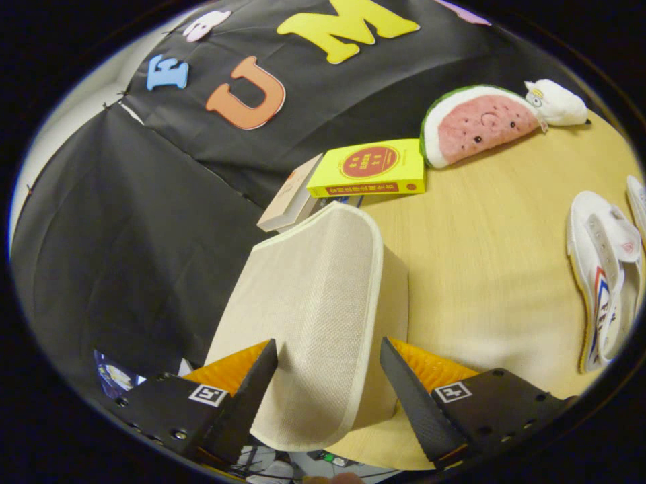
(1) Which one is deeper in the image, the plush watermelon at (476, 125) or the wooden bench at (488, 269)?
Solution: The plush watermelon
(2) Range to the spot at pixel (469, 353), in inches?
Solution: 6.8 in
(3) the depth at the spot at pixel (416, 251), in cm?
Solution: 33.3 cm
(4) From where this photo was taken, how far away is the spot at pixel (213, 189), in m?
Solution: 0.899 m
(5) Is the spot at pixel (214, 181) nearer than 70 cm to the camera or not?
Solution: No
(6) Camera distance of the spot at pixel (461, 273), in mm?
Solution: 249 mm
